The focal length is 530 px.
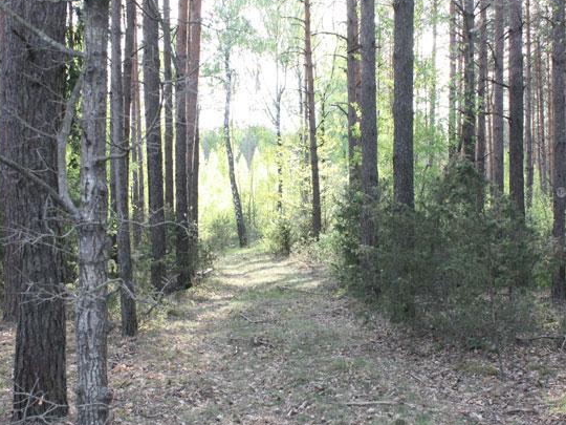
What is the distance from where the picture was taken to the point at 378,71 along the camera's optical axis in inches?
793

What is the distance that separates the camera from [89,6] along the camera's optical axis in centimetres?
327

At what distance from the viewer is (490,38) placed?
790 inches

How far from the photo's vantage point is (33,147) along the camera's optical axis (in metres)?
5.25

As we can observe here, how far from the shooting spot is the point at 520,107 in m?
11.2

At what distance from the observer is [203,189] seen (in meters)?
39.3

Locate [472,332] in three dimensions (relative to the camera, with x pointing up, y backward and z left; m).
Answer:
(-1.78, -7.71, -2.82)

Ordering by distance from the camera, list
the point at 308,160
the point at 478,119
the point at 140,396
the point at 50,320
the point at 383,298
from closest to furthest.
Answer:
the point at 50,320 < the point at 140,396 < the point at 383,298 < the point at 478,119 < the point at 308,160

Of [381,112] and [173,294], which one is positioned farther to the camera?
[381,112]

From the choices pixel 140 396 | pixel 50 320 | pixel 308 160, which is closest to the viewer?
pixel 50 320

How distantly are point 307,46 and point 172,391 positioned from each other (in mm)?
15176

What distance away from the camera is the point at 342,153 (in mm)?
23219

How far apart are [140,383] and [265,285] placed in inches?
334

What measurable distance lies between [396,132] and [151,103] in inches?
200

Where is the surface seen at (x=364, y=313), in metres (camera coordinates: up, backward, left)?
(-1.92, -10.02, -1.56)

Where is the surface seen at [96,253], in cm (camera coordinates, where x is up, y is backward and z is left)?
(-25, -325, 111)

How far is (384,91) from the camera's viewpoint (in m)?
21.7

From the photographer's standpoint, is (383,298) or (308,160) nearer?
(383,298)

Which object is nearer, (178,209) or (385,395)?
(385,395)

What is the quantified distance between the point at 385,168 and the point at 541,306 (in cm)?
1070

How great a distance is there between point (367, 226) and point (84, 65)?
8.90 meters

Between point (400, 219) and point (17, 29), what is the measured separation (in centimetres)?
554

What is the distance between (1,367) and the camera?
7.25 metres
